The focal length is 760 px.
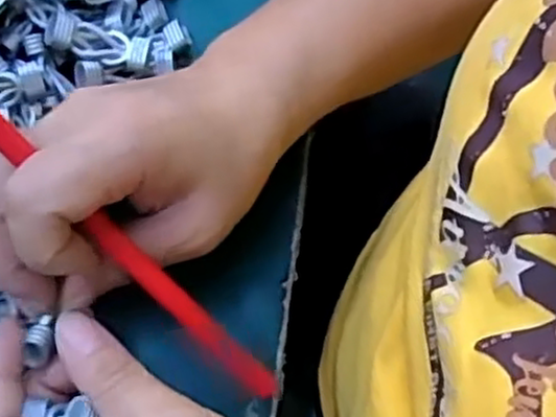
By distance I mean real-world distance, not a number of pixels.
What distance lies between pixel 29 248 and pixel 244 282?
11.4 centimetres

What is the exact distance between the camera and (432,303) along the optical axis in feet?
0.790

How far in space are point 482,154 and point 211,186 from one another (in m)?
0.088

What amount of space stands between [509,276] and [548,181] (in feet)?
0.096

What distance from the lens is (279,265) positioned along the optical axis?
1.050ft

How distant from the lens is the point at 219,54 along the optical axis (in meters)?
0.287

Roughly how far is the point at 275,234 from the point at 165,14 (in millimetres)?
116

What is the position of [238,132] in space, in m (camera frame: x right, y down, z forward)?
(-0.014, -0.027, 0.265)

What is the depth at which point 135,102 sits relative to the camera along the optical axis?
241 mm

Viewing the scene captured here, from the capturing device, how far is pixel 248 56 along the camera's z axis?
0.283m

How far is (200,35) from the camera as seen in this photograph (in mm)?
357

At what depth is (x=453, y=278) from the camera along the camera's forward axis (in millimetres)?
237

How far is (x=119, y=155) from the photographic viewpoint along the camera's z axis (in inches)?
8.96

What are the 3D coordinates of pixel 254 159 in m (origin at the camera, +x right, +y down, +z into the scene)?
(-0.009, -0.017, 0.268)

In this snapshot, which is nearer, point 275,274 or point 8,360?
point 8,360

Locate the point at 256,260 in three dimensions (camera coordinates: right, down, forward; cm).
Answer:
(-0.9, 2.2, 31.9)

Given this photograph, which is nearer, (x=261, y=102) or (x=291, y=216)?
(x=261, y=102)

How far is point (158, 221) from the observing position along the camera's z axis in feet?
0.843

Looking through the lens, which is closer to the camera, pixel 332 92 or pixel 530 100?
pixel 530 100

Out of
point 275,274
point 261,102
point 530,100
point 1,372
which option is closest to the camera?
point 530,100

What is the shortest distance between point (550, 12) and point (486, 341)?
9.4 centimetres

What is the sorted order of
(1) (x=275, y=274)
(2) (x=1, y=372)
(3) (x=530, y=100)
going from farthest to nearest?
(1) (x=275, y=274) → (2) (x=1, y=372) → (3) (x=530, y=100)
